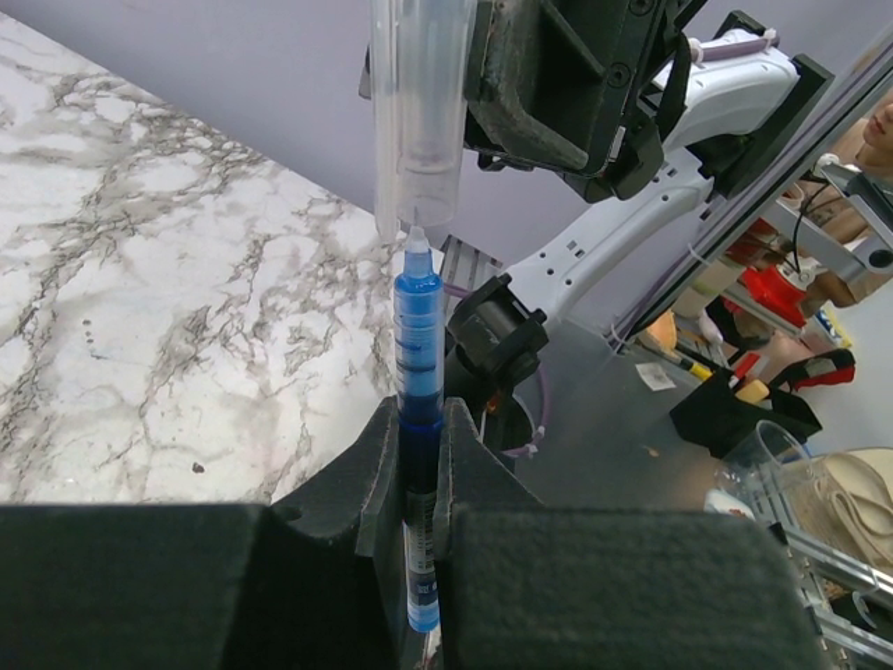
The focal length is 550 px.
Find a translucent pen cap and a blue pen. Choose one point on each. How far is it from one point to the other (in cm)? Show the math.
Translucent pen cap: at (420, 35), depth ≈ 7.5 cm
Blue pen: at (416, 285), depth ≈ 10.1 cm
Gap across the image ≈ 3.2 cm
Depth gap = 10.1 - 7.5 = 2.6 cm
Total distance = sqrt(gap across the image^2 + depth gap^2) = sqrt(3.2^2 + 2.6^2) = 4.1 cm
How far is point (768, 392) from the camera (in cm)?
71.7
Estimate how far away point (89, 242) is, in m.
0.491
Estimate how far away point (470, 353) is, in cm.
49.6
